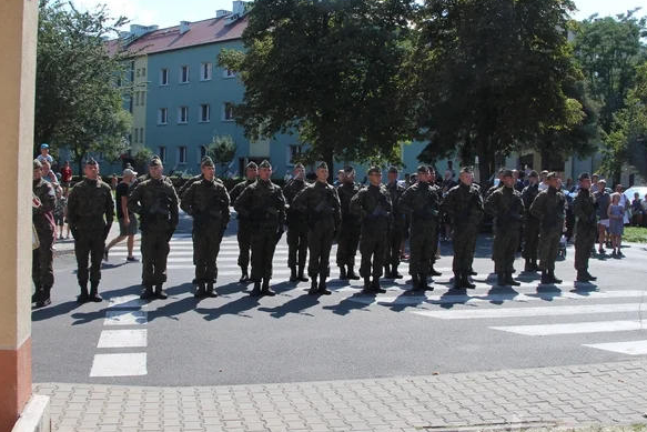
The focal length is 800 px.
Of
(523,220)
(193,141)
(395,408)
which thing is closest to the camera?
(395,408)

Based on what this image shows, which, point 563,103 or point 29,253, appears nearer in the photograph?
point 29,253

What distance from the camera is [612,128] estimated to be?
68173 mm

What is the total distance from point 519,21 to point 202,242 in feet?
66.6

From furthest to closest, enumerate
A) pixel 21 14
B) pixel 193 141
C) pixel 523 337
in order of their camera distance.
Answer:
pixel 193 141 → pixel 523 337 → pixel 21 14

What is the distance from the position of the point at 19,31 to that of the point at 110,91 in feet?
89.4

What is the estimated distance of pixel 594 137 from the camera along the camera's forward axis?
49.9 metres

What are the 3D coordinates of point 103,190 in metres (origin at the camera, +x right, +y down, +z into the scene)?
(-3.17, -0.37, 11.44)

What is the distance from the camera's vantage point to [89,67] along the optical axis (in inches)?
1146

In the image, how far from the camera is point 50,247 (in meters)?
11.0

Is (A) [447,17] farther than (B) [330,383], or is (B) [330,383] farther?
(A) [447,17]

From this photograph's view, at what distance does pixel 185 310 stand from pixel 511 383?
16.7 ft

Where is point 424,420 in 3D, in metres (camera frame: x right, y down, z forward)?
(0.74, 1.50, 5.91)

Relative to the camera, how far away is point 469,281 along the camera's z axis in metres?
13.9

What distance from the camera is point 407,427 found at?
5.74 m

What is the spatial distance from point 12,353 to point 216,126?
53.8m

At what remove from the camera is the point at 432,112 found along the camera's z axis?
32028 mm

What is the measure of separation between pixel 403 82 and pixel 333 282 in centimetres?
1917

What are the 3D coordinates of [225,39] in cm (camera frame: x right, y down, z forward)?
(-709, -1281, 5729)

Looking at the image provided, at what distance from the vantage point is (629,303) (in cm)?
1199

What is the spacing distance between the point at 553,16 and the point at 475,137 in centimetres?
639

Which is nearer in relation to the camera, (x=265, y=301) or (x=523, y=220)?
(x=265, y=301)

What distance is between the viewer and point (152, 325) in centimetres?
963
